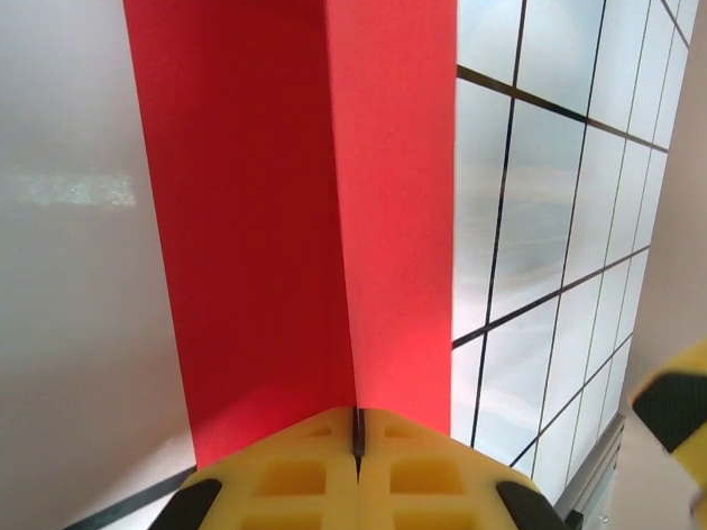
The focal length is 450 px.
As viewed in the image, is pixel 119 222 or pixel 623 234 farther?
pixel 623 234

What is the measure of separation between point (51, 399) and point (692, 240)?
24.55 inches

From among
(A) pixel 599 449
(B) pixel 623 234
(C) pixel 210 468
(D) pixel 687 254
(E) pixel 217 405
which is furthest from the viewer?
(D) pixel 687 254

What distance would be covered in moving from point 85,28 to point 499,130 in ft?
0.478

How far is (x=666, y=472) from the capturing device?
55.8 cm

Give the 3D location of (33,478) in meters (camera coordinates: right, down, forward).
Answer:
(-0.054, 0.036, 0.074)

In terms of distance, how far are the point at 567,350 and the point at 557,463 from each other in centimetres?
10.6

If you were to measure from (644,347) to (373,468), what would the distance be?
0.609 m

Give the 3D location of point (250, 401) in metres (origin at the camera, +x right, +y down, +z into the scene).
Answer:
(-0.023, 0.030, 0.099)

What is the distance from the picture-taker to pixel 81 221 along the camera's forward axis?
72mm

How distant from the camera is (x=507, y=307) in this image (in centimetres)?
21.3

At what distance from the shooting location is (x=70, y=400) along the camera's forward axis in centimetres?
7.6

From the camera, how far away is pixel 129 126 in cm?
7.5

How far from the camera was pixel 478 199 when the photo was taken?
0.171 meters

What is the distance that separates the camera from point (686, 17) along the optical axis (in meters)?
0.404

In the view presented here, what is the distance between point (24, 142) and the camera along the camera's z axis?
0.213ft

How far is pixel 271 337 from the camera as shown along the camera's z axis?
98 millimetres

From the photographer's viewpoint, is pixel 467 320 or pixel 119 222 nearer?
pixel 119 222

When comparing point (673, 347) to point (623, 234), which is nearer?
point (623, 234)

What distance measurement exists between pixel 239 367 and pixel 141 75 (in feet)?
0.194

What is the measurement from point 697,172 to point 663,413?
0.495m

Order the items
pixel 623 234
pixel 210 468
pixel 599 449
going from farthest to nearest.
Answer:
pixel 599 449 > pixel 623 234 > pixel 210 468

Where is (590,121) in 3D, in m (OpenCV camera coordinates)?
(0.137, -0.083, 0.255)
